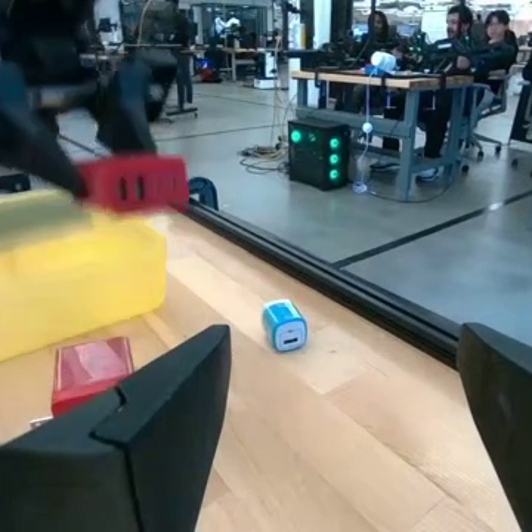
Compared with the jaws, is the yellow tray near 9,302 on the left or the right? Should be left.
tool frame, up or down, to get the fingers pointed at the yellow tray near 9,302 Move the gripper down.
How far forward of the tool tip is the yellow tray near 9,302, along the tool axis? About 0.246m along the axis.
